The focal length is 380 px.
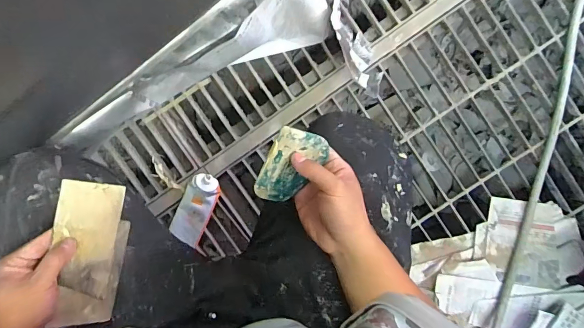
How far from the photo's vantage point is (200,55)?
60.0 centimetres

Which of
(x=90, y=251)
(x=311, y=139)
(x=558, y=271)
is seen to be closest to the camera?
(x=311, y=139)

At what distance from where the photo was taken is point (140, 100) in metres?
0.64

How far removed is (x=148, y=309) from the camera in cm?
50.0

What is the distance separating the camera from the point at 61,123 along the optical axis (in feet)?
1.89

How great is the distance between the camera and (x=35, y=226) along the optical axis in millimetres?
492

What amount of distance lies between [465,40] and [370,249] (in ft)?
2.64

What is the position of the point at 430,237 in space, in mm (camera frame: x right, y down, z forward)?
(310, 163, 840)

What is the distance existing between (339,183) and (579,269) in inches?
26.98

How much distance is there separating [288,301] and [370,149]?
22.6cm

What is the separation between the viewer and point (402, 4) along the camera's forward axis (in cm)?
80.6

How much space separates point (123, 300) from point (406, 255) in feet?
1.24

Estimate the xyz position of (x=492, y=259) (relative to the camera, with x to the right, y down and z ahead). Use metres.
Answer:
(0.428, 0.205, 0.805)

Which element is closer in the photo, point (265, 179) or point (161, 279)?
point (265, 179)

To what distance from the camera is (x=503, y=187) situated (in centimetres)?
82.2

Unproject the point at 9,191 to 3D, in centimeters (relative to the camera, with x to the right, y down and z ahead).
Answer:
(-37.7, 3.7, 50.3)

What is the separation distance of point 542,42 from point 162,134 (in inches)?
34.25

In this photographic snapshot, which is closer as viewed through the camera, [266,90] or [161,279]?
[161,279]

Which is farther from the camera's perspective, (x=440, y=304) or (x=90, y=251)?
(x=440, y=304)

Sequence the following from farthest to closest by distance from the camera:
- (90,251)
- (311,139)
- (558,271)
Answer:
1. (558,271)
2. (90,251)
3. (311,139)

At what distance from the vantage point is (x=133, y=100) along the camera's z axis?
61.8 centimetres

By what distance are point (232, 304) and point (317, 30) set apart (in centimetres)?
56.2

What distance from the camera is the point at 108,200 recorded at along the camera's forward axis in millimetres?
488
